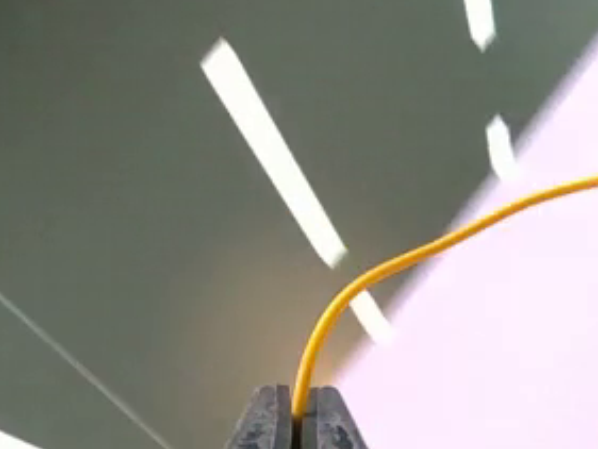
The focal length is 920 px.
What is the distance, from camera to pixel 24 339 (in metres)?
1.01

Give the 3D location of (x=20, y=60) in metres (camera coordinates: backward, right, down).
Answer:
(-1.153, -0.344, -0.200)

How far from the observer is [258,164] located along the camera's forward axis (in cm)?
102.5

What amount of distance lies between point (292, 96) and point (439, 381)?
420 millimetres

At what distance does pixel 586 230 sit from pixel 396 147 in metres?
0.28

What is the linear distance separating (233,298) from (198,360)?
74 mm

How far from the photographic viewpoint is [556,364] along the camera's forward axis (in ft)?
2.40

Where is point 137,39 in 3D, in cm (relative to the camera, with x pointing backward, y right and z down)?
(-112.5, -19.4, -22.1)

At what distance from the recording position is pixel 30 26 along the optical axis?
46.03 inches

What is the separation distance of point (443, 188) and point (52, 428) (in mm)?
484

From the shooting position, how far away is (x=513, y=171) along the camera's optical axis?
81.7cm

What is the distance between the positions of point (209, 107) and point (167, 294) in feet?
0.74

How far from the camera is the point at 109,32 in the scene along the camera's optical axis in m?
1.14

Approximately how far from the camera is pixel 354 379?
77.6 centimetres

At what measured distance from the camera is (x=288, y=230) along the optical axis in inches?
38.91

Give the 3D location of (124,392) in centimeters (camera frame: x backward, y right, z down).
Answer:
(-96.0, -18.3, 17.7)

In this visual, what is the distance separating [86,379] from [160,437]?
106 millimetres

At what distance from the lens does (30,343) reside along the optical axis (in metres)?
1.00
